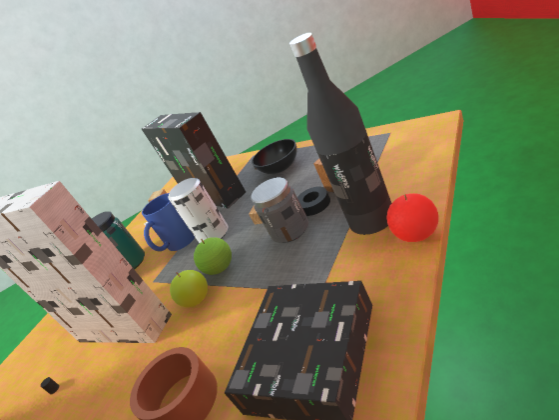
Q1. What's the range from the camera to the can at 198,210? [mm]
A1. 777

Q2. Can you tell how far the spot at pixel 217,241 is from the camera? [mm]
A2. 715

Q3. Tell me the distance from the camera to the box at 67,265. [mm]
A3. 587

